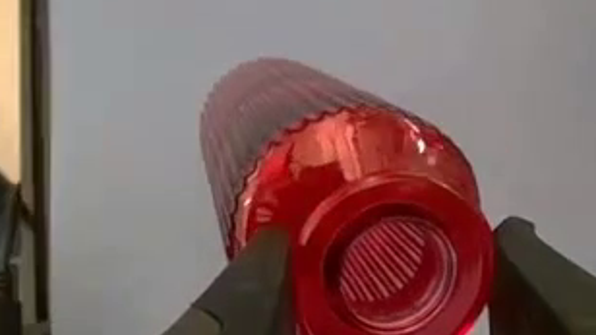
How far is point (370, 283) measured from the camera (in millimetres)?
98

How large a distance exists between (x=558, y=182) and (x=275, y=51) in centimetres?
14.5

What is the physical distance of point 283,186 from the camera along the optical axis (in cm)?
10.3

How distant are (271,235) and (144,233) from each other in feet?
0.661

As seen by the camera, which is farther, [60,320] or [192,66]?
[192,66]

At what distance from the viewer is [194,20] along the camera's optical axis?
0.321m

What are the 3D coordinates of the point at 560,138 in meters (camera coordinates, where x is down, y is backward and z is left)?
(-0.013, -0.276, -0.117)

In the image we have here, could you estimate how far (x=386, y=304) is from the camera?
9.9 centimetres

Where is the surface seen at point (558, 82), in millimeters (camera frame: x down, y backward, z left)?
(-39, -284, -120)

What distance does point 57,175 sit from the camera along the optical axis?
0.306 meters

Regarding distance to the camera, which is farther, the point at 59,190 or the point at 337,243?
the point at 59,190

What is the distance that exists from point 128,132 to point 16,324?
10.1cm

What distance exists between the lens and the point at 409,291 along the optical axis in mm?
99

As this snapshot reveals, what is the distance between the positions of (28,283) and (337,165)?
0.220 m

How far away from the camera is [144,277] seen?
0.936ft

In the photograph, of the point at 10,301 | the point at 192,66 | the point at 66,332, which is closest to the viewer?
the point at 10,301

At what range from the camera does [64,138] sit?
312 mm

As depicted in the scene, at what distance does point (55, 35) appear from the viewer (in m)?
0.330

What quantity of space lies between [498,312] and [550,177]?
0.197 m

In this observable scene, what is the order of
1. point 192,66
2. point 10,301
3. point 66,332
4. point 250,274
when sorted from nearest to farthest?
point 250,274, point 10,301, point 66,332, point 192,66

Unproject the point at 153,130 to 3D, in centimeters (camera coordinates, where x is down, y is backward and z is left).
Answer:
(-1.8, -30.6, 6.9)

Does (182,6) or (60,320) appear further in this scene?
(182,6)
